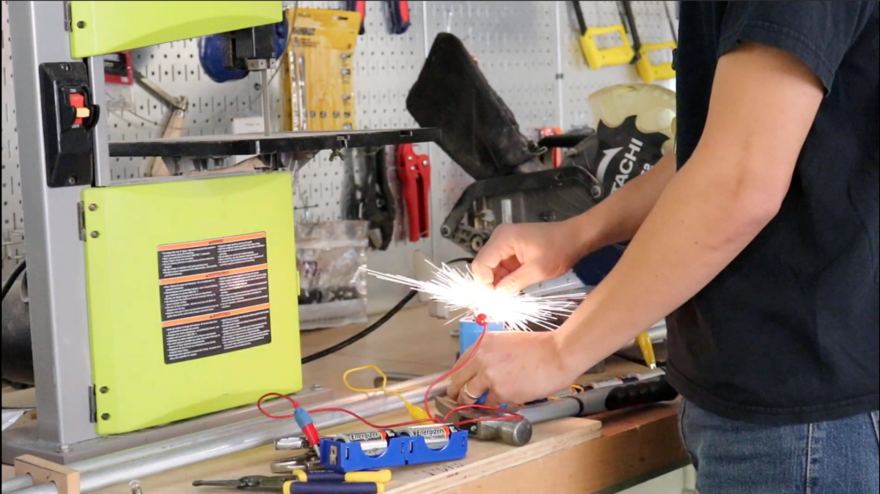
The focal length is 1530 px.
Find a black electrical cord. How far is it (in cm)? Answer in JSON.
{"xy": [373, 325], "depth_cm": 200.7}
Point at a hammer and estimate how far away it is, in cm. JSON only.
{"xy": [559, 410], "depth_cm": 159.3}
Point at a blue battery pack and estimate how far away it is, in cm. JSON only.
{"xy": [392, 454], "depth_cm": 142.5}
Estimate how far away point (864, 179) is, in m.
1.330
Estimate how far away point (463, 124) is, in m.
2.173
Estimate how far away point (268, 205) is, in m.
1.623
